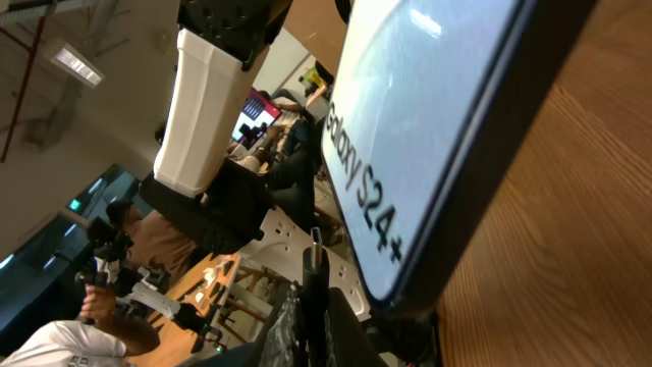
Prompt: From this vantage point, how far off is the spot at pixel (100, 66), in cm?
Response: About 359 cm.

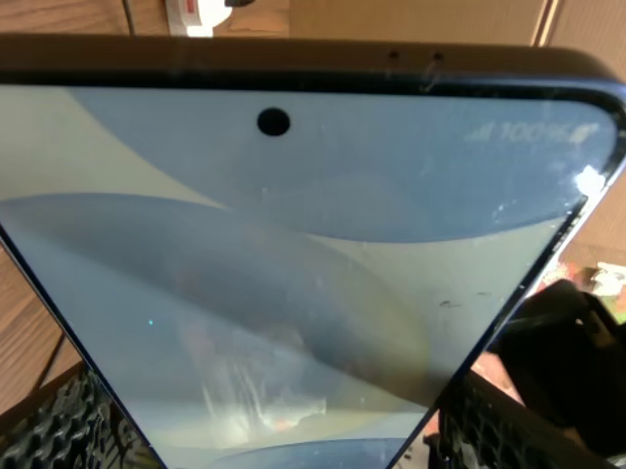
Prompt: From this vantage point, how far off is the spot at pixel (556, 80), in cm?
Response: About 5 cm.

